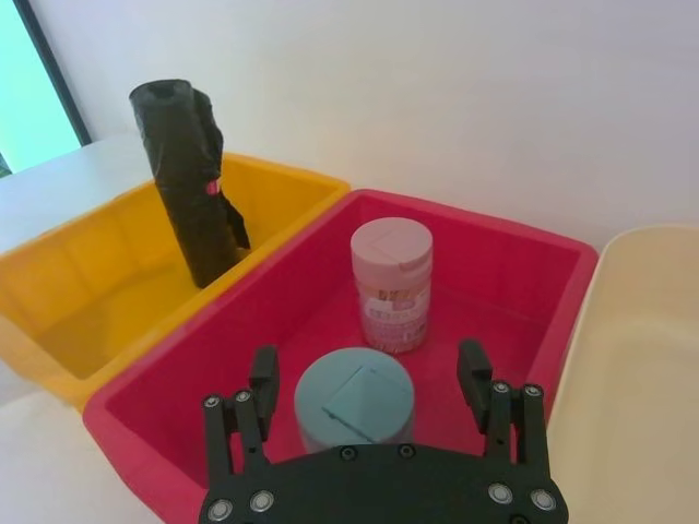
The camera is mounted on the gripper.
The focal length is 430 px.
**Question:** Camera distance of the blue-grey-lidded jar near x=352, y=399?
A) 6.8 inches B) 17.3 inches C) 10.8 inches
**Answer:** A)

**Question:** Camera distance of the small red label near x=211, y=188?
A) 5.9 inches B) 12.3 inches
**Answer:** B)

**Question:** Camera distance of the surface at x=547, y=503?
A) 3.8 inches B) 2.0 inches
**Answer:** A)

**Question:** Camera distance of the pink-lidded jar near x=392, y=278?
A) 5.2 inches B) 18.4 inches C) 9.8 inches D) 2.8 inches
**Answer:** C)

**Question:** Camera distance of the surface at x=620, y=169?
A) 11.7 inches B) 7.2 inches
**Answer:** A)

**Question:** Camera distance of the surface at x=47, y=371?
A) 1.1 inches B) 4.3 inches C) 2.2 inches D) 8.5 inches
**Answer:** D)

